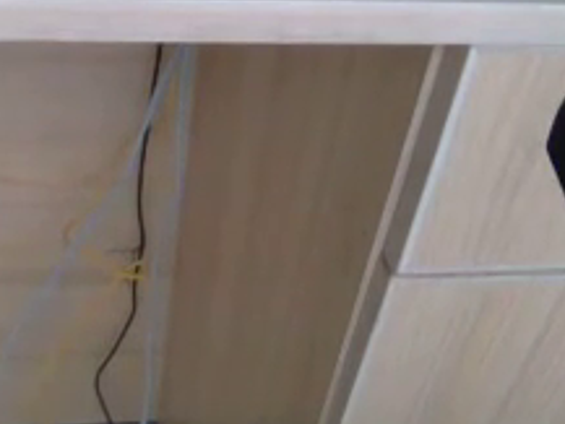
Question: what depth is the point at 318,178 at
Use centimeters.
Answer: It's roughly 51.1 cm from the lens.

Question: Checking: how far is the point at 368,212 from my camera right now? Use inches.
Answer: The camera is 17.7 in from the point at 368,212.

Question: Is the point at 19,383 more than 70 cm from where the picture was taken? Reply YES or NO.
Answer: YES.

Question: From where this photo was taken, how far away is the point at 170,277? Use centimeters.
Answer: 99.2 cm or so.

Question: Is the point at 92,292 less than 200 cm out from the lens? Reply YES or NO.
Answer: YES.

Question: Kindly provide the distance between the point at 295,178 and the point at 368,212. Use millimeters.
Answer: Just about 111 mm.

